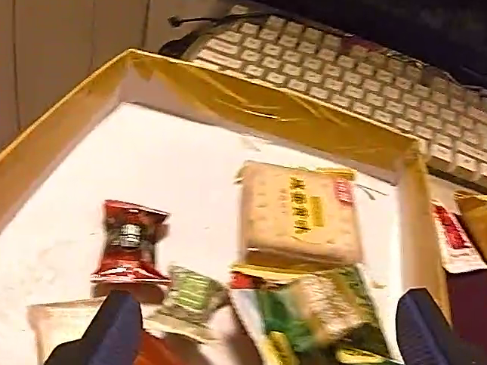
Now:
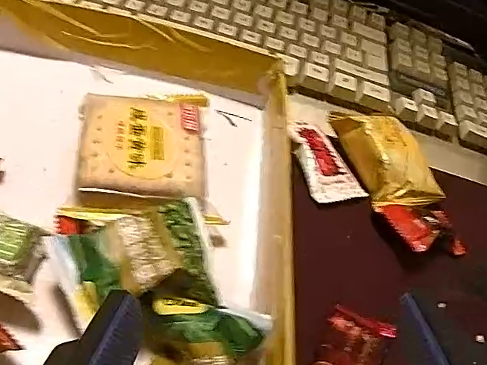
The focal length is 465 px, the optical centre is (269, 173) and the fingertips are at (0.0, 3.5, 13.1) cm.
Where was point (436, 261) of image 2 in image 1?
out of view
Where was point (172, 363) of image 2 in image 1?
out of view
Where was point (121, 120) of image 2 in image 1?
[283, 188]
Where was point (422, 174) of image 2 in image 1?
out of view
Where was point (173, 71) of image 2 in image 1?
[318, 145]
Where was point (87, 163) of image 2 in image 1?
[255, 225]
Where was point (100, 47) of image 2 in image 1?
[250, 116]
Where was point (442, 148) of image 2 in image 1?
out of view
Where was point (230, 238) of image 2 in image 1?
[384, 299]
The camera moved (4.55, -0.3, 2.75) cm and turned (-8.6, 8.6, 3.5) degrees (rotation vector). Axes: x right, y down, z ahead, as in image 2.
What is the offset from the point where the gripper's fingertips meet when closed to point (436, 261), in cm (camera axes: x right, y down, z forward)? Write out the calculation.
Same point in image 1: out of view, so can't triangulate
Depth by eye: about 26.6 cm
Right of the camera: about 10.2 cm
Down from the camera: about 5.4 cm
Offset = (right, down, depth) - fingertips = (10.2, 5.4, 26.6) - (0.0, 3.5, 13.1) = (10.2, 1.9, 13.5) cm
Between the fingers? no
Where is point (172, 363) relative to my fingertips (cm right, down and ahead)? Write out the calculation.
Same point in image 1: out of view, so can't triangulate
Depth by eye: about 16.3 cm
Right of the camera: about -3.7 cm
Down from the camera: about 7.2 cm
Offset = (right, down, depth) - fingertips = (-3.7, 7.2, 16.3) - (0.0, 3.5, 13.1) = (-3.7, 3.7, 3.2) cm
Between the fingers? no
